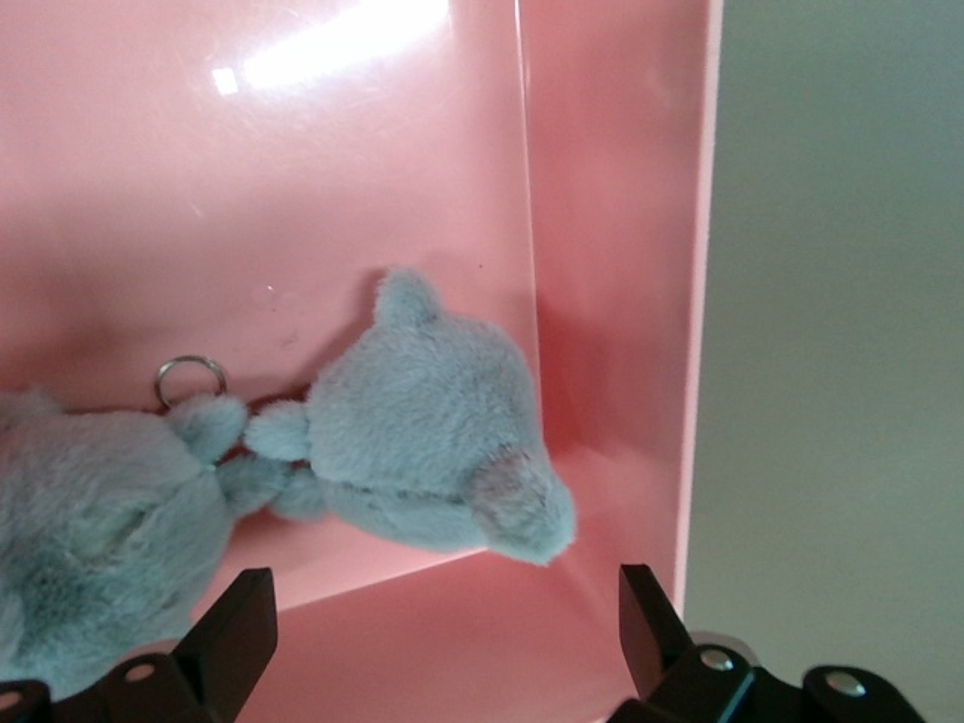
How far from the camera would you say the grey plush toy at (428, 439) is in mm? A rough figure will do. Leave out the unit. Answer: 189
distance left right from fingers to the grey plush toy at (428, 439) in mm? A rough figure will do. Leave out the unit. Positive means left. Answer: 7
wrist view, how much up or down to line the jaws with the grey plush toy at (428, 439) in mm? A rough figure will do. Leave out the unit. Use signs: + is up. Answer: 32
